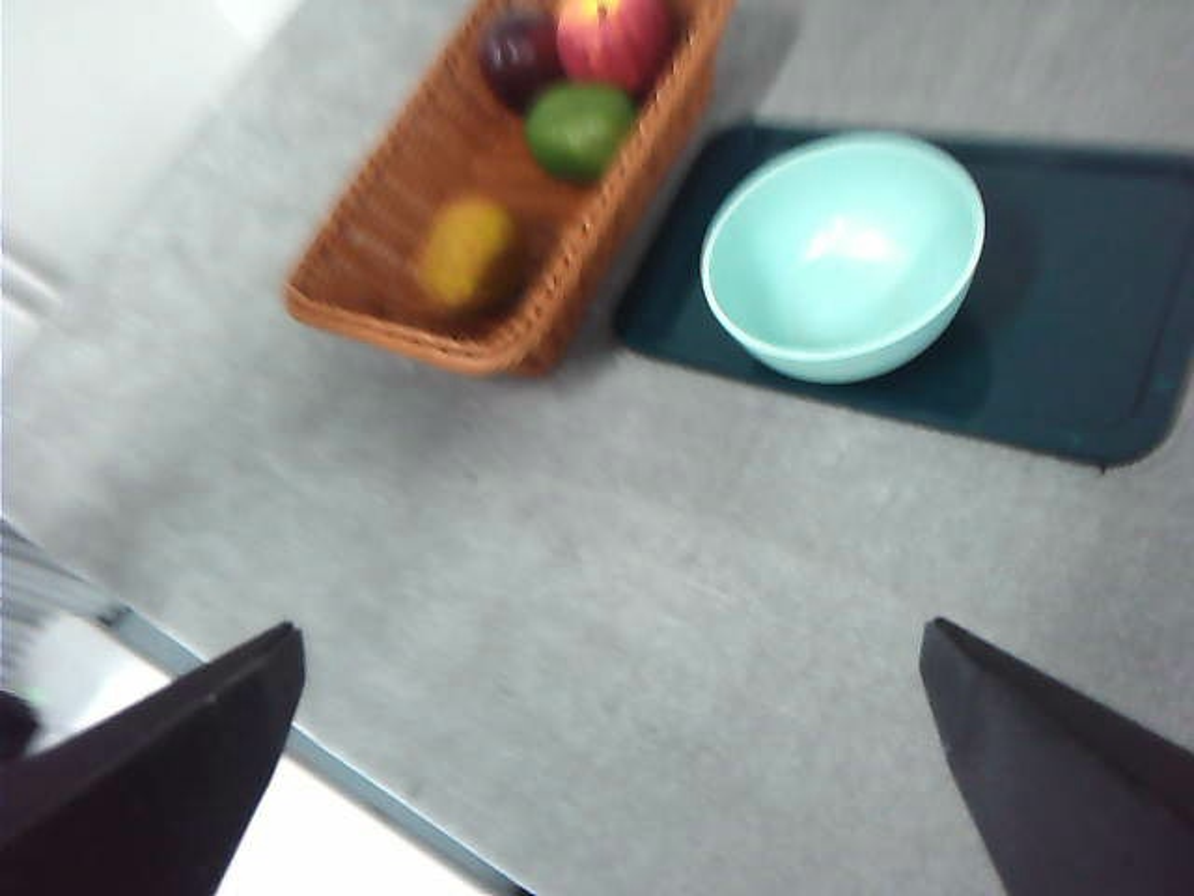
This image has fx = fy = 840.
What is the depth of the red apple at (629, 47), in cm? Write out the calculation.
Physical span ≈ 6.5 cm
Edge pixels: (558, 47), (670, 47)
Span in pixels = 670 - 558 = 112 px
Depth = focal length * physical span / span in pixels = 840 * 6.5 / 112 = 48.8 cm
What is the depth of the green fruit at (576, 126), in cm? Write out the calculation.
Physical span ≈ 5.7 cm
Edge pixels: (548, 172), (602, 84)
Span in pixels = sqrt((602 - 548)^2 + (172 - 84)^2) = 103 px
Depth = focal length * physical span / span in pixels = 840 * 5.7 / 103 = 46.5 cm
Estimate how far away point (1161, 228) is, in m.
0.375
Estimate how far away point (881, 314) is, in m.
0.409
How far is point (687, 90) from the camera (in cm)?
46.8
